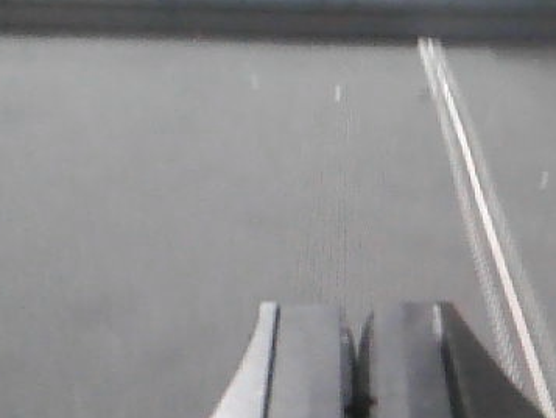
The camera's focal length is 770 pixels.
1. Looking at this photo, what's the depth of the point at <262, 63>?
Approx. 0.84m.
2. Which is closer: the point at <106, 231>, the point at <95, 50>?
The point at <106, 231>.
3. How far back from the lens is the point at <274, 72>?
Approx. 0.81m.
4. Estimate the distance from the camera to the point at <259, 170>.
Approx. 0.59m.
